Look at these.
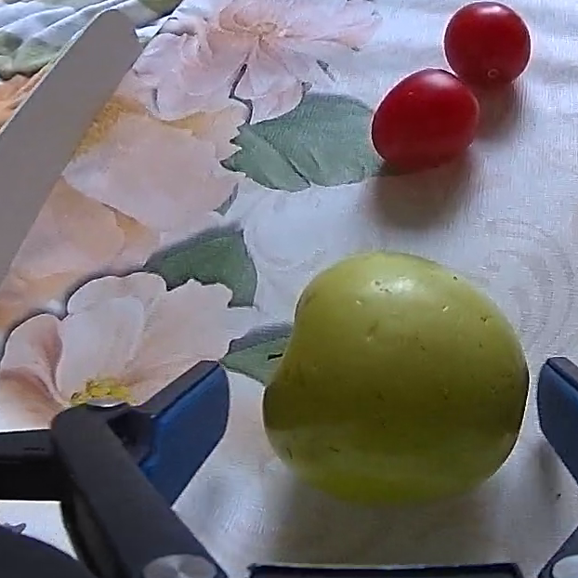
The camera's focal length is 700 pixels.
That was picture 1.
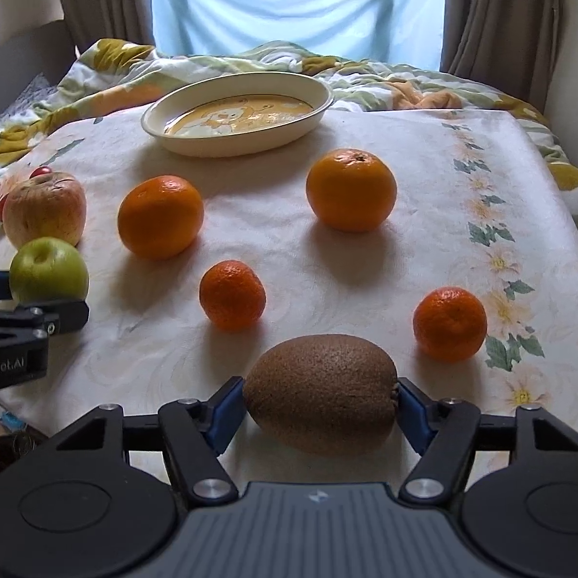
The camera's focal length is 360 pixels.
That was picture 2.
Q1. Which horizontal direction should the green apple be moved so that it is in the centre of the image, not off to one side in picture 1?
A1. left

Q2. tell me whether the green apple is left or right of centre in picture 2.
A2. left

